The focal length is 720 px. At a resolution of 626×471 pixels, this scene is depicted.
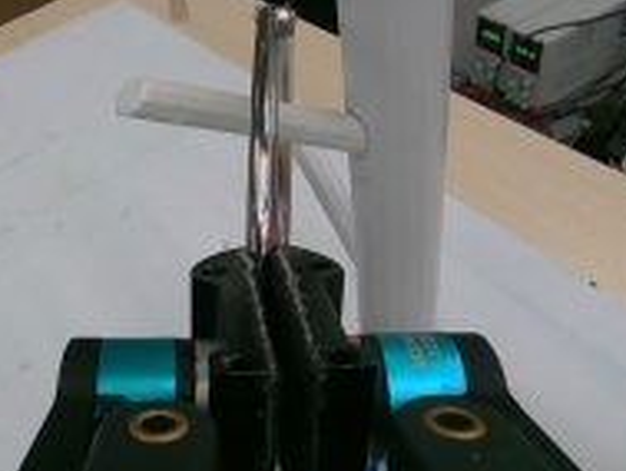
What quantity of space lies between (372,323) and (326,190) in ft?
0.121

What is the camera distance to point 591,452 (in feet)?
0.770

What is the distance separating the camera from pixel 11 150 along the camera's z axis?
0.397 m

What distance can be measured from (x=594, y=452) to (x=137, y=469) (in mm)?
206

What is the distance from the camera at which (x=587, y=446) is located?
0.237 m

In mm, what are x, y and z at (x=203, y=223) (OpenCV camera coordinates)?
(-51, -5, 334)

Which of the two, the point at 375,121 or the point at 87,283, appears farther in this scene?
the point at 87,283

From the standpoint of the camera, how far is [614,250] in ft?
1.015

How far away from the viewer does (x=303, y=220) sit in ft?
1.078

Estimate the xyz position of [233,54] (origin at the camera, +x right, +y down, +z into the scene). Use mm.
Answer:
(-53, -117, 473)

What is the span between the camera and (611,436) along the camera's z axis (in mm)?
239

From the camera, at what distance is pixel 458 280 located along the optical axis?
29.1cm

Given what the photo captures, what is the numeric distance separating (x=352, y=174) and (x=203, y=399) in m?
0.080

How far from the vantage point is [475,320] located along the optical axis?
27.5cm

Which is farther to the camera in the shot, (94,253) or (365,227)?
(94,253)

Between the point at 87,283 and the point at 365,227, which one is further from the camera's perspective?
the point at 87,283

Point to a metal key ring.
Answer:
(273, 137)

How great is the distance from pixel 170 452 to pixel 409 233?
0.343ft
